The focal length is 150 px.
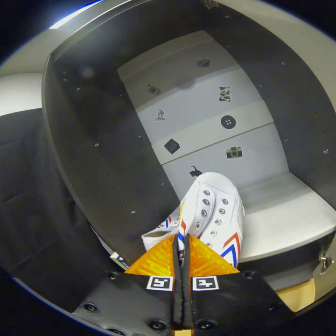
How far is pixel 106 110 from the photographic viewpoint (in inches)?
12.17

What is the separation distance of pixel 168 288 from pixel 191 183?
358 mm

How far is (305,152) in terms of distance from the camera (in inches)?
7.27

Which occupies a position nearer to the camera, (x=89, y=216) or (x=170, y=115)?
(x=89, y=216)

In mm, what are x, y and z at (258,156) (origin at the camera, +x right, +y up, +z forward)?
(220, 33, 326)

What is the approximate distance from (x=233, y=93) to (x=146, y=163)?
29.2 centimetres

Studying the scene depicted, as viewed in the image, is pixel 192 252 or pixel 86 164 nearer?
pixel 192 252

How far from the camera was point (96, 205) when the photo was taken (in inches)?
8.04

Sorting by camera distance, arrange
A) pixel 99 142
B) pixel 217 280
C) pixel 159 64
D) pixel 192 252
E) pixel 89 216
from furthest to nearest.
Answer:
pixel 159 64 > pixel 99 142 > pixel 89 216 > pixel 192 252 > pixel 217 280

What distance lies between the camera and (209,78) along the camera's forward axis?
0.324m

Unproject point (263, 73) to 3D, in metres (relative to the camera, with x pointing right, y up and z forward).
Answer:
(0.174, 0.214, 0.192)

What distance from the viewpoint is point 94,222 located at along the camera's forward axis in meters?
0.189

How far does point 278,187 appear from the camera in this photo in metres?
0.268

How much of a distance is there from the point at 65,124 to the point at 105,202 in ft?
0.539

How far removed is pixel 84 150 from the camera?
22.4 cm

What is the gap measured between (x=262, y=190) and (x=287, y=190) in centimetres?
6.6

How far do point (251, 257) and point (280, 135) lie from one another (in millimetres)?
309

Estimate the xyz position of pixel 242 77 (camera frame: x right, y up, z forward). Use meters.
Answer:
(0.178, 0.269, 0.290)

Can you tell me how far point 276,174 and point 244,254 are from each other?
0.263m

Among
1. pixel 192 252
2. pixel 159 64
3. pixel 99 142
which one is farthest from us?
pixel 159 64

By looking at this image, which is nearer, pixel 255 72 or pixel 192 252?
pixel 192 252

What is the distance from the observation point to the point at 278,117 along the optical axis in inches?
9.94

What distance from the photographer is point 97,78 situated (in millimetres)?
313
